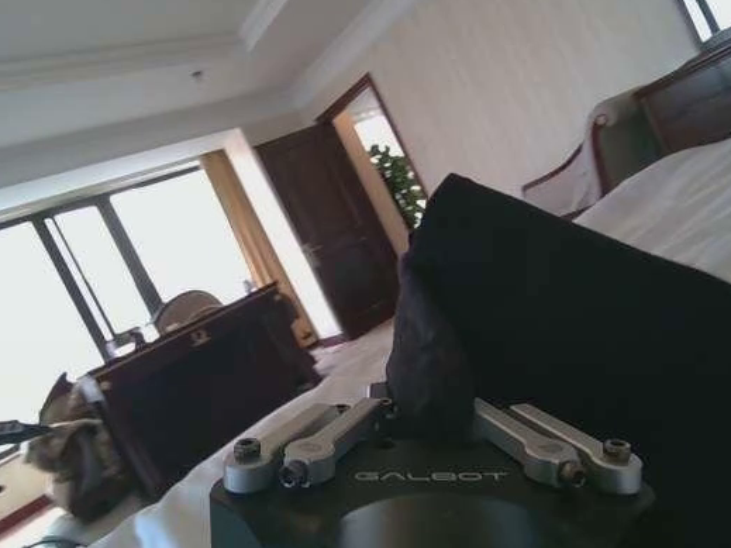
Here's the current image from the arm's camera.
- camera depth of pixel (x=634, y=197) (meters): 1.19
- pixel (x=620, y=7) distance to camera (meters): 3.08
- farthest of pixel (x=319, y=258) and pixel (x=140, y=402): pixel (x=319, y=258)
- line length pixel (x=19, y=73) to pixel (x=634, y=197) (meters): 3.37
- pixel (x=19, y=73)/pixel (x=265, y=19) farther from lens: pixel (x=265, y=19)
